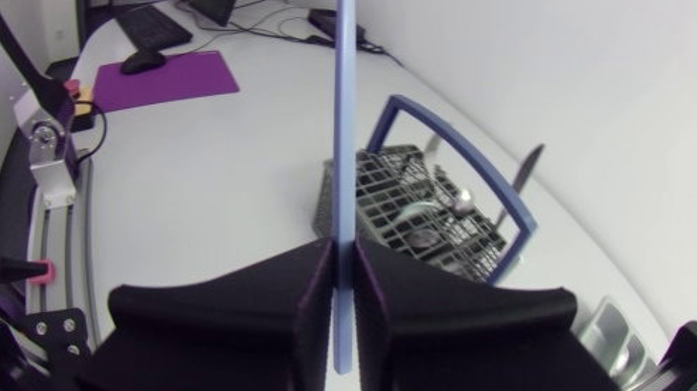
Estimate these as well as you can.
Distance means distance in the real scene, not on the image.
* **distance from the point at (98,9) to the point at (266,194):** 486.3 cm
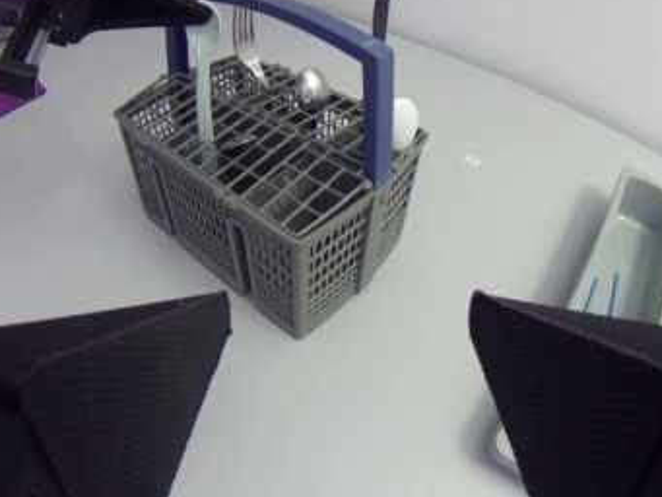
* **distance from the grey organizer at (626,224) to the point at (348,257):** 34.8 cm
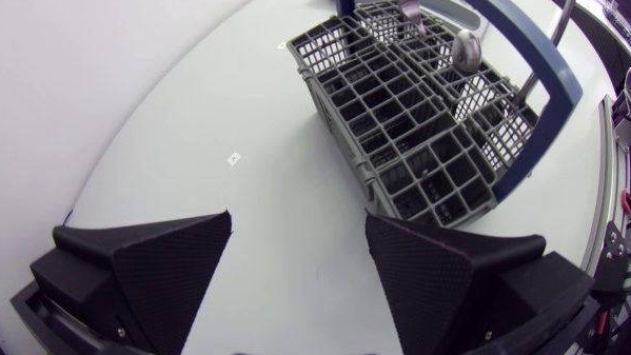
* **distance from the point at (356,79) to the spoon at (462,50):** 9.5 cm
